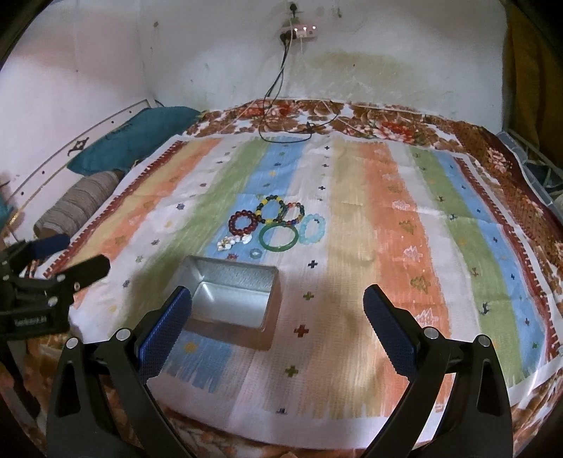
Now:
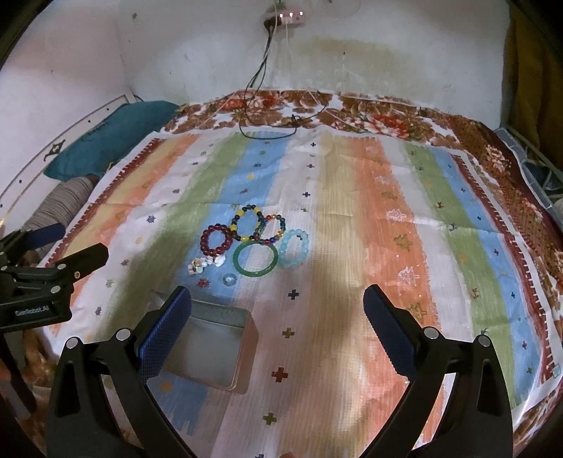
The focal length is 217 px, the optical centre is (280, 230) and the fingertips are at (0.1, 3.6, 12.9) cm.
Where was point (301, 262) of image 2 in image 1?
[319, 239]
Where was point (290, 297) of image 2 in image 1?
[310, 266]
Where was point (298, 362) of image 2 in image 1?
[318, 321]
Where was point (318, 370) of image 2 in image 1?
[336, 328]
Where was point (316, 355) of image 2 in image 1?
[334, 315]
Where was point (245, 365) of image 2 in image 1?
[270, 321]
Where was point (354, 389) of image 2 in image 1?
[369, 347]
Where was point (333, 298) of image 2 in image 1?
[347, 269]
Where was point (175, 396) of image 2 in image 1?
[200, 354]
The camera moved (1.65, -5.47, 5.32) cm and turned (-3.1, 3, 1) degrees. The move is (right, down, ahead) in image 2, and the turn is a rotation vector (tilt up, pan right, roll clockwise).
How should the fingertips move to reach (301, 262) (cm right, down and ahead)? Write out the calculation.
Same point in image 1: (319, 239)
Lens distortion: small
With the camera's turn undone = (319, 239) rotated by (3.1, -3, -1) degrees = (307, 227)
Shift in y = 227 - 262 = -35 px
Pixels from centre = 227 - 230 = -3 px
Depth = (focal length * move down - pixels from centre * move ahead) / shift = (217 * (-5.47) - (-3) * 5.32) / (-35) = (-1186.99 - (-15.96)) / (-35) = -1171.03 / (-35) = 33.5 cm
Right of the camera = (x - centre x) * depth / focal length = (301 - 280) * 33.5 / 217 = 3.2 cm
Down from the camera = (y - centre y) * depth / focal length = (262 - 230) * 33.5 / 217 = 4.9 cm
Offset = (right, down, depth) - fingertips = (3.2, 4.9, 33.5) - (0.1, 3.6, 12.9) = (3.1, 1.3, 20.6) cm
Would closing now pinch that exact spot? no
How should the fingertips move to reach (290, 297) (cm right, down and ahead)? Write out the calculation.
Same point in image 1: (310, 266)
Lens distortion: small
With the camera's turn undone = (310, 266) rotated by (3.1, -3, -1) degrees = (299, 253)
Shift in y = 253 - 297 = -44 px
Pixels from centre = 253 - 230 = 23 px
Depth = (focal length * move down - pixels from centre * move ahead) / shift = (217 * (-5.47) - 23 * 5.32) / (-44) = (-1186.99 - 122.36) / (-44) = -1309.35 / (-44) = 29.8 cm
Right of the camera: about 1.4 cm
Down from the camera: about 9.5 cm
Offset = (right, down, depth) - fingertips = (1.4, 9.5, 29.8) - (0.1, 3.6, 12.9) = (1.3, 5.9, 16.9) cm
Would closing now pinch that exact spot? no
